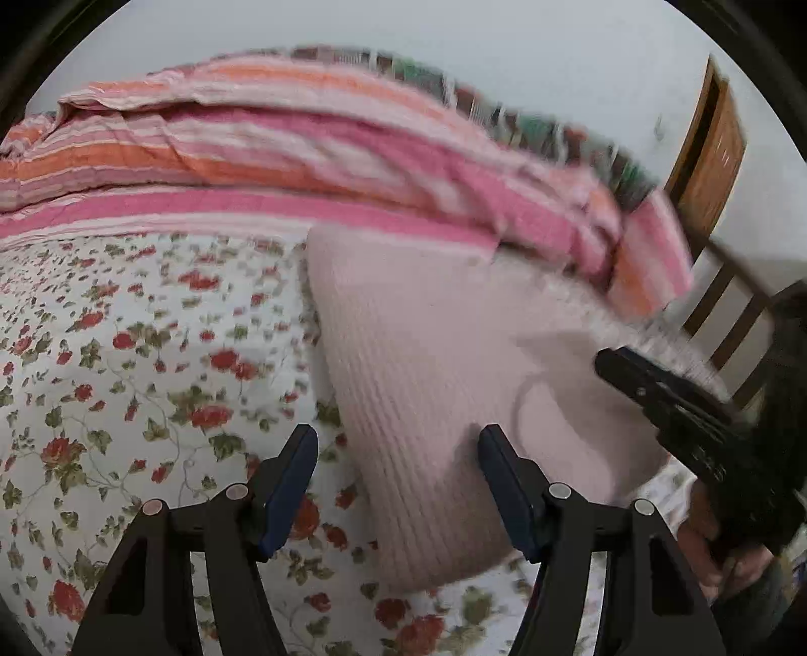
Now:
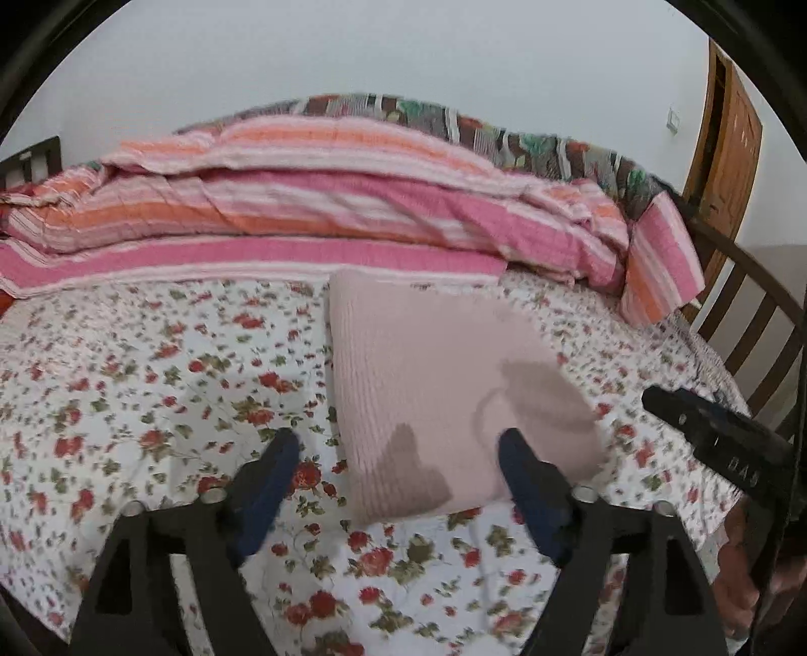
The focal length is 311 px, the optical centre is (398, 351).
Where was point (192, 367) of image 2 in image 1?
[117, 341]
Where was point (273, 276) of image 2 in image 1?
[233, 231]
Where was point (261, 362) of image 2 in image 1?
[213, 335]
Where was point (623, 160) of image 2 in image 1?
[620, 152]
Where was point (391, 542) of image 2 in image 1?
[439, 605]
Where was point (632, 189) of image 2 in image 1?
[626, 183]
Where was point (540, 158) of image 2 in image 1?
[535, 140]
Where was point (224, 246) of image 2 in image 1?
[177, 196]
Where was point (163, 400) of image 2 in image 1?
[75, 391]
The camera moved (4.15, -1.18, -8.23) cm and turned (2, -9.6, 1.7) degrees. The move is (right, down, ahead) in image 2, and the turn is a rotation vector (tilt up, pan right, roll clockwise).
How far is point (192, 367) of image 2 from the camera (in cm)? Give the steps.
In image 1: (117, 341)
Lens distortion: too large to triangulate
Estimated depth ≈ 25.0 cm
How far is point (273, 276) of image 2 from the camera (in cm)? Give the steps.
In image 1: (233, 231)
Lens distortion: too large to triangulate
Estimated depth ≈ 39.7 cm
